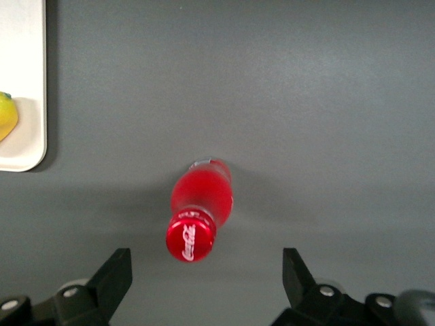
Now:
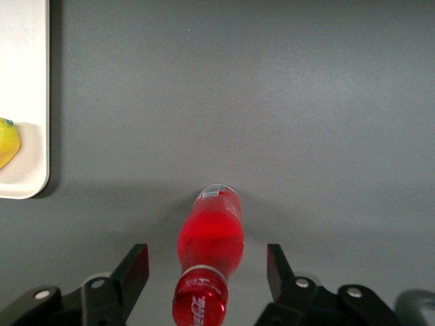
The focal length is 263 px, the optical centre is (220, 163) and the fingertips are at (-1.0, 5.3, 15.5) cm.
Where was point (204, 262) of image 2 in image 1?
[194, 203]
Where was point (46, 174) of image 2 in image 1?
[44, 147]
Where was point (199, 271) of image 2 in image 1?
[190, 208]
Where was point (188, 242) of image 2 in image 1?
[180, 192]
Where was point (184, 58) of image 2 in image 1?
[176, 36]
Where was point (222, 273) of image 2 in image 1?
[211, 215]
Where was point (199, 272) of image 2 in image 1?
[190, 208]
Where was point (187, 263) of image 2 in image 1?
[179, 207]
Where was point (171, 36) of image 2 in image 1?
[164, 14]
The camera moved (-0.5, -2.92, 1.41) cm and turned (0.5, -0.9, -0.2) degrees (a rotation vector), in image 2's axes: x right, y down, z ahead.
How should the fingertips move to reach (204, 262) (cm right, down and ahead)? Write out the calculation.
In image 1: (194, 203)
Lens distortion: small
Corrected for the turn = (194, 203) rotated by (-0.5, 0.9, 0.2) degrees = (198, 205)
Shift in y = 205 - 262 = -57 px
Pixels from centre = 205 - 163 = 42 px
Depth = (focal length · move down - pixels from centre · move ahead) / shift = (263 · (-2.92) - 42 · 1.41) / (-57) = (-767.96 - 59.22) / (-57) = -827.18 / (-57) = 14.5 cm
Right of the camera = (x - centre x) · depth / focal length = (204 - 220) · 14.5 / 263 = -0.9 cm
Down from the camera = (y - centre y) · depth / focal length = (262 - 163) · 14.5 / 263 = 5.5 cm
From the fingertips = (right, down, depth) - fingertips = (-0.9, 5.5, 14.5) - (-1.0, 5.3, 15.5) = (0.1, 0.2, -1.0) cm
Would the fingertips close on that exact spot? yes
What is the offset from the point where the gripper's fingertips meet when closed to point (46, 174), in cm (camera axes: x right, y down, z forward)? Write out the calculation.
In image 1: (44, 147)
Lens distortion: small
Corrected for the turn = (44, 147) rotated by (-0.5, 0.9, 0.2) degrees = (50, 149)
Shift in y = 149 - 174 = -25 px
Pixels from centre = 149 - 163 = -14 px
Depth = (focal length · move down - pixels from centre · move ahead) / shift = (263 · (-2.92) - (-14) · 1.41) / (-25) = (-767.96 - (-19.74)) / (-25) = -748.22 / (-25) = 29.9 cm
Right of the camera ≈ -20.1 cm
Down from the camera ≈ 1.2 cm
From the fingertips = (right, down, depth) - fingertips = (-20.1, 1.2, 29.9) - (-1.0, 5.3, 15.5) = (-19.1, -4.1, 14.4) cm
Would the fingertips close on that exact spot? no
